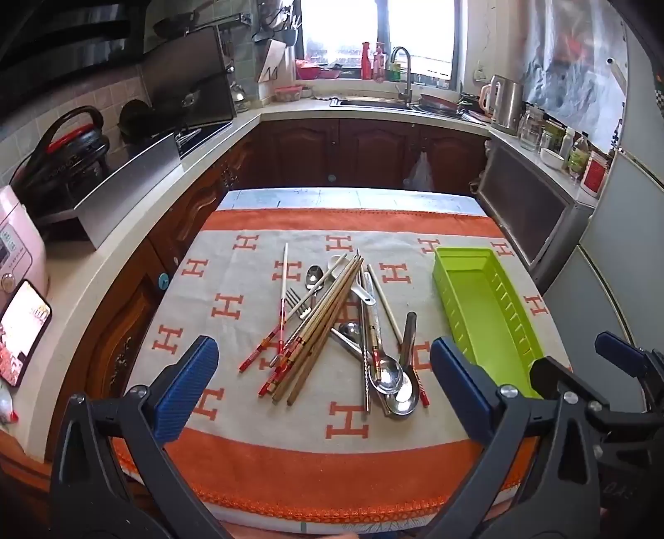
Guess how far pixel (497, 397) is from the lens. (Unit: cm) 6.1
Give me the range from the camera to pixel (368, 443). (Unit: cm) 22.2
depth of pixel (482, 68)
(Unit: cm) 103.9
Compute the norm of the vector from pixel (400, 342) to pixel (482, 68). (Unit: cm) 175.8
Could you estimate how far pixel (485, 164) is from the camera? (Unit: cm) 104.5
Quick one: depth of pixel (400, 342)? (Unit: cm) 31.3
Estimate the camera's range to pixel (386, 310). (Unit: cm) 35.3
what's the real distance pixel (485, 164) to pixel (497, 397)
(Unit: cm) 135.1
